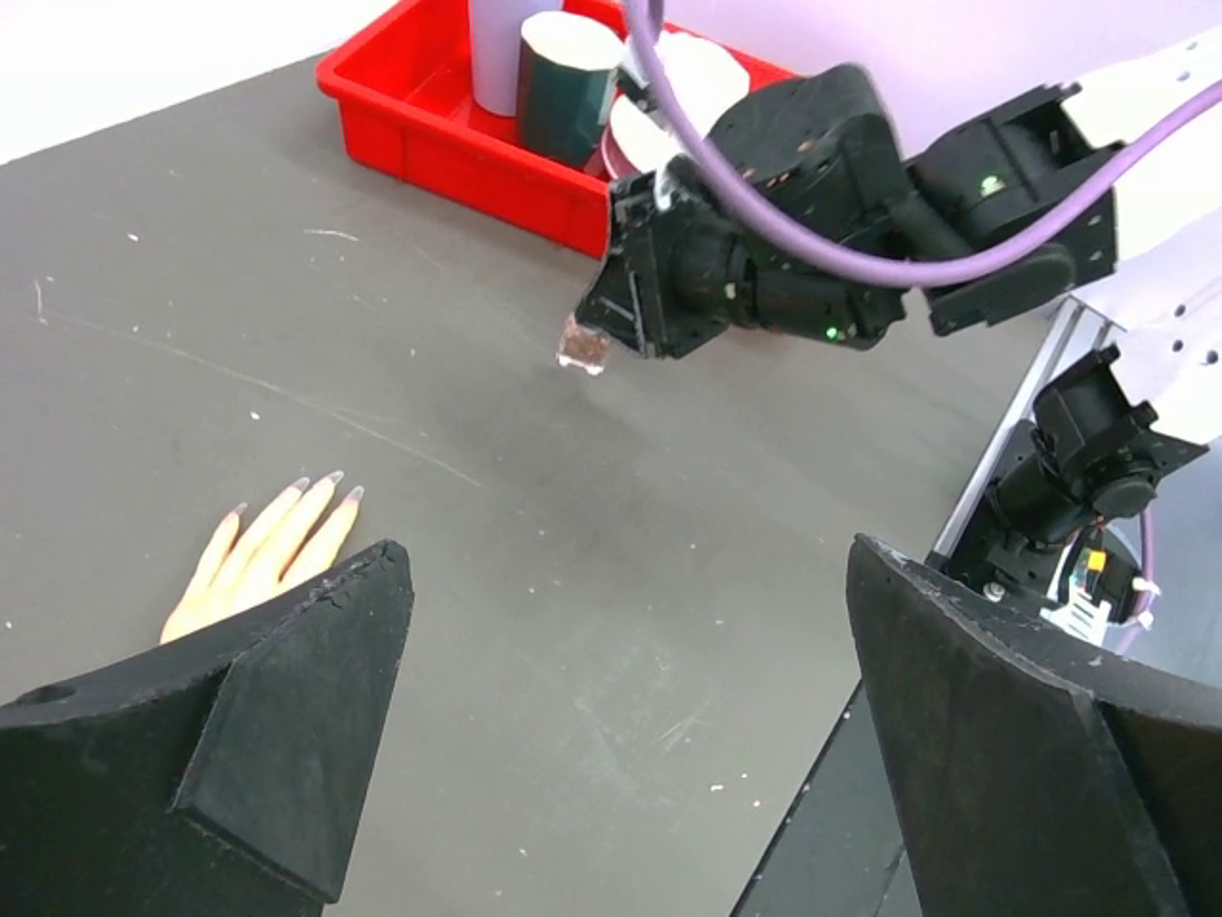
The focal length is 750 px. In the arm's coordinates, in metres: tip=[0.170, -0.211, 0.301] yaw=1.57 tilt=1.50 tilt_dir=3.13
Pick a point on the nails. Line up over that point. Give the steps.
Nails: at (333, 478)
Spot straight below the gripper: (511, 825)
Gap right in the image ~ -0.130 m
Gap up in the image ~ 0.190 m
Image right, in the arm's axes = (cos(yaw), sin(yaw)) = (cos(1.57), sin(1.57)) = (0.001, 1.000)
Image up, in the arm's axes = (-sin(yaw), cos(yaw)) = (-1.000, 0.001)
Move = gap right * image right + gap up * image up = -0.130 * (0.001, 1.000) + 0.190 * (-1.000, 0.001) = (-0.190, -0.130) m
Target = tip + move = (0.170, -0.211) + (-0.190, -0.130) = (-0.020, -0.341) m
Length of the move = sqrt((-0.190)**2 + (-0.130)**2) = 0.230 m
Lined up before the move (within 0.02 m)? 0.230 >= 0.02, so no
